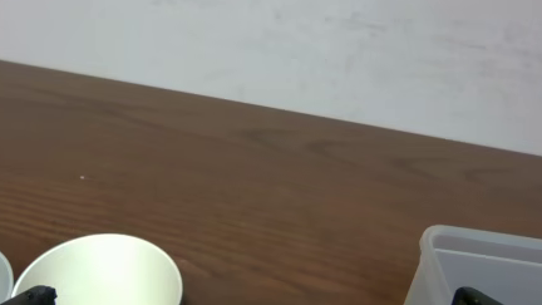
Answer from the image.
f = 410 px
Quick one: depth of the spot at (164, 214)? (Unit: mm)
Its depth is about 374 mm.

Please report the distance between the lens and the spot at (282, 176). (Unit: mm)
The spot at (282, 176) sits about 465 mm away.

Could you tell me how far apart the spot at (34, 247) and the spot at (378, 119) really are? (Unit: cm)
Roughly 46.5 cm.

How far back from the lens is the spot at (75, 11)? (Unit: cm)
About 57.3 cm.

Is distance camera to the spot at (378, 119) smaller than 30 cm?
No.

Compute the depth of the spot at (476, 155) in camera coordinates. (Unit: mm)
The camera is 593 mm from the spot at (476, 155).

